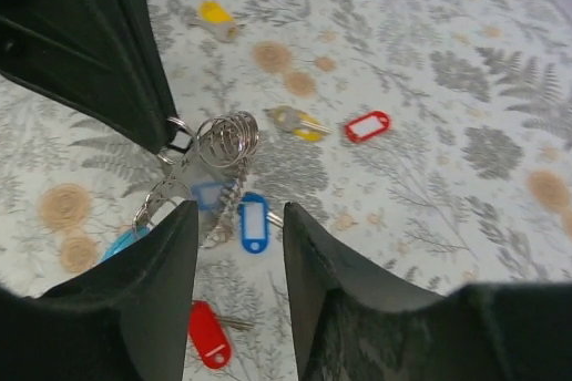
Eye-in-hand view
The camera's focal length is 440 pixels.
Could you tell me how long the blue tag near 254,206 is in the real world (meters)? approx. 0.049 m
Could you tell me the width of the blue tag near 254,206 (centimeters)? approx. 2.2 cm
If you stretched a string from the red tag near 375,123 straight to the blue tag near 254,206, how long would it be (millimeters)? approx. 144 mm
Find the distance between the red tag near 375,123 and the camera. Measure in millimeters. approx. 404 mm
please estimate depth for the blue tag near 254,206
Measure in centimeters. approx. 35.5 cm
